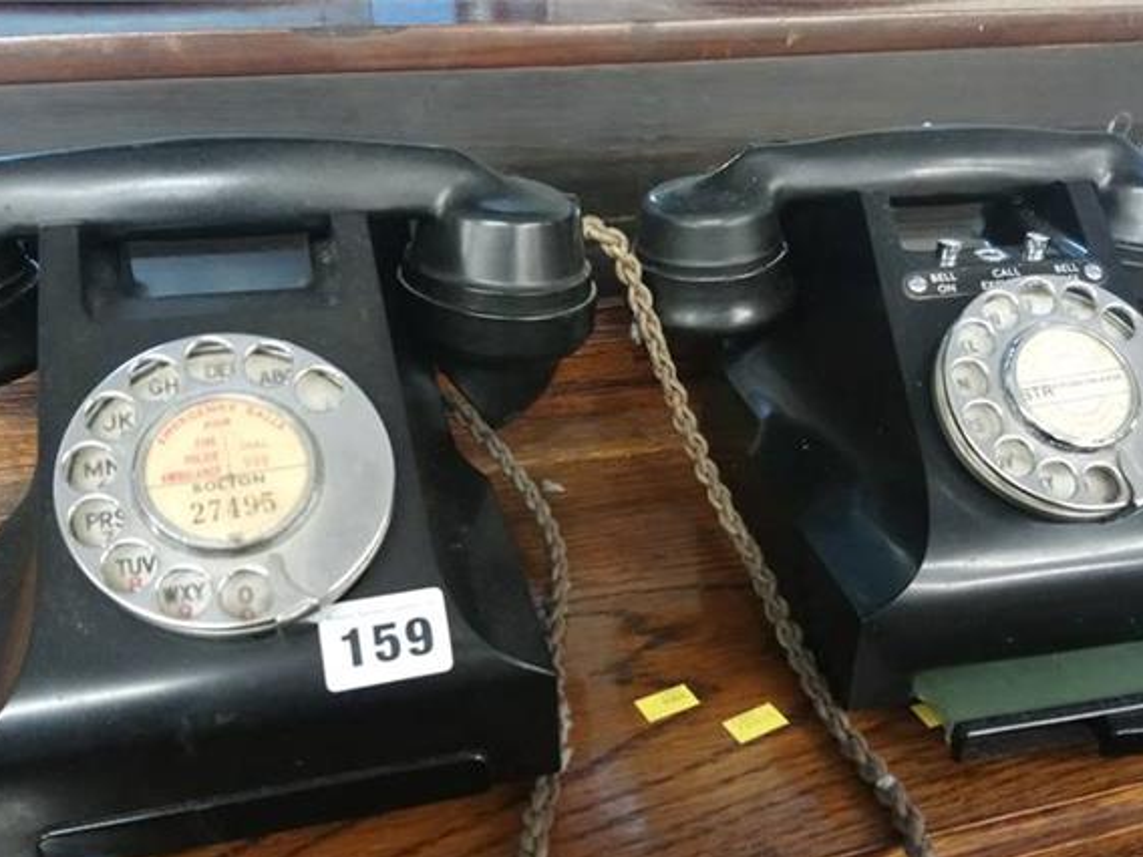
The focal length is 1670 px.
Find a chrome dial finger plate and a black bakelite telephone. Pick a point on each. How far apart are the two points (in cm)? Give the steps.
Chrome dial finger plate: pixel (226, 483), depth ~ 37.3 cm
Black bakelite telephone: pixel (230, 483), depth ~ 37.3 cm
Difference across the image ~ 0.1 cm
Depth difference = 37.3 - 37.3 = 0.0 cm
Distance = sqrt(difference across the image**2 + depth difference**2) = sqrt(0.1**2 + 0.0**2) = 0.1 cm
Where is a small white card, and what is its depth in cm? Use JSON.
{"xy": [385, 638], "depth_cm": 37.0}
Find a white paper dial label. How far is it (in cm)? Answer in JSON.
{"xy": [228, 471], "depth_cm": 37.4}
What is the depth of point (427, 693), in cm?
37.0
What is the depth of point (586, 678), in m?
0.44
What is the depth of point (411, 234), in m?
0.42
